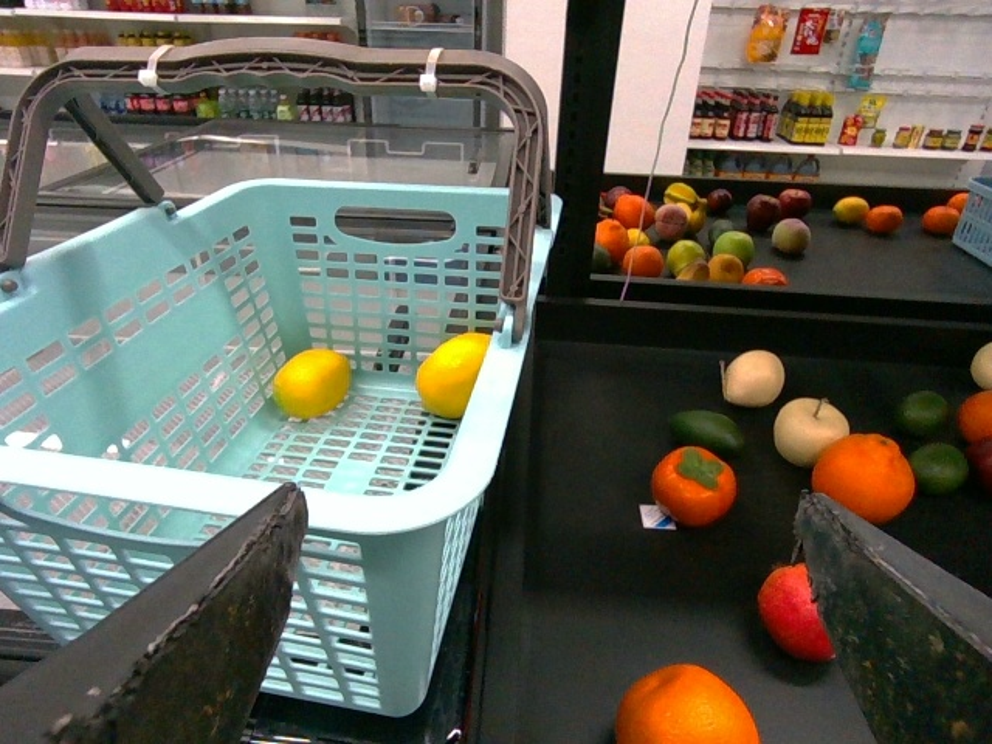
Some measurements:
- Ignore everything else; how wide is the persimmon @ (690, 484)?
Options: 13.0 centimeters | 8.4 centimeters
- 8.4 centimeters
- the depth at the persimmon @ (690, 484)?
Options: 108.3 centimeters | 64.6 centimeters
- 64.6 centimeters
- how far away is the turquoise basket @ (397, 473) from the camera in this shot
Options: 49.2 centimeters | 93.7 centimeters | 178.5 centimeters | 339.9 centimeters
- 49.2 centimeters
